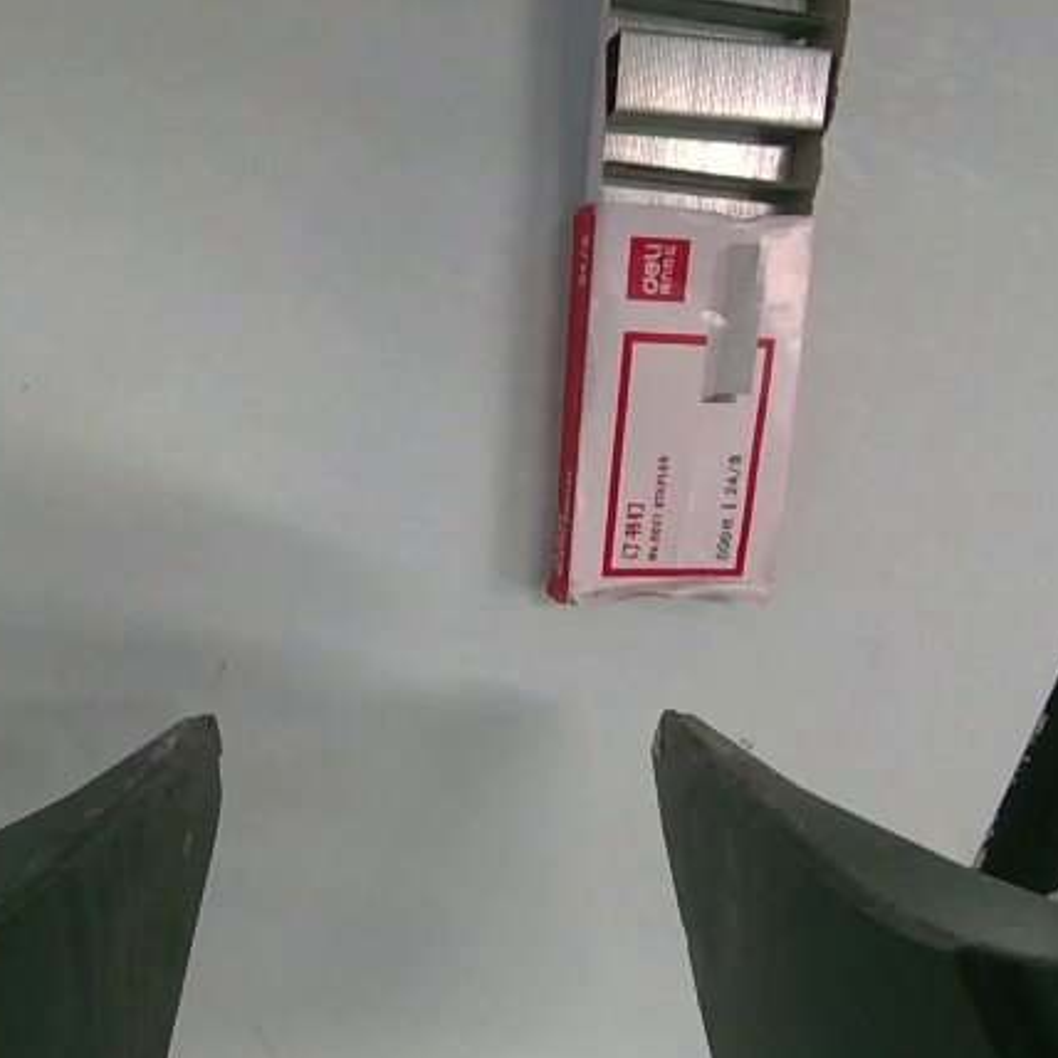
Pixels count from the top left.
How long is the red-and-white box, measured along its longest visible side?
A: 4.3 in
B: 2.5 in
-> B: 2.5 in
Planning a pinch grasp on the red-and-white box: how wide is it?
A: 1.5 in
B: 0.9 in
C: 0.5 in
-> A: 1.5 in
